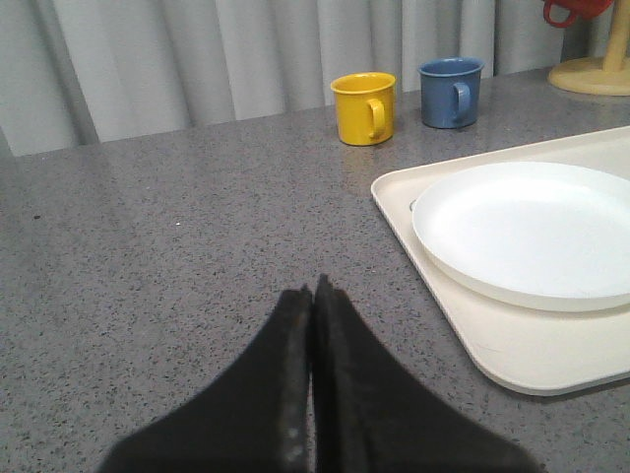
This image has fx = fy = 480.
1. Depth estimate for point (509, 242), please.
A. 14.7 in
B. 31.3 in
A
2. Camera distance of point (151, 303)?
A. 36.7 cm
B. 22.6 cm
A
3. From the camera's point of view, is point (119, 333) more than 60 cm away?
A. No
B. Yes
A
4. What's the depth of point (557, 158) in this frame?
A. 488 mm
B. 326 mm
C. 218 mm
A
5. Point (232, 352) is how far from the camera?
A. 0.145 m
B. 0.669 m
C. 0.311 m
C
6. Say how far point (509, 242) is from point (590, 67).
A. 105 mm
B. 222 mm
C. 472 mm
C
